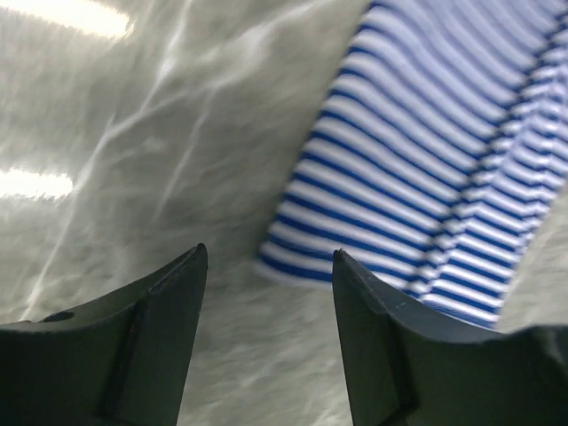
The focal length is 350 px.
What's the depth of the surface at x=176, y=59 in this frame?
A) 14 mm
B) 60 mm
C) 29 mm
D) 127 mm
D) 127 mm
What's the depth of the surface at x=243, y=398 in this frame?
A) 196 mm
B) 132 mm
A) 196 mm
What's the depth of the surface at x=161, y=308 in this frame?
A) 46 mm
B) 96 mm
B) 96 mm
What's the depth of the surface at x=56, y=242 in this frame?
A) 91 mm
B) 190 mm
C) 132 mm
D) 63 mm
C) 132 mm
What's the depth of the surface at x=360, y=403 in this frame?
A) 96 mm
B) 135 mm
A) 96 mm
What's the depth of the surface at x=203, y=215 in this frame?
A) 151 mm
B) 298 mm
A) 151 mm
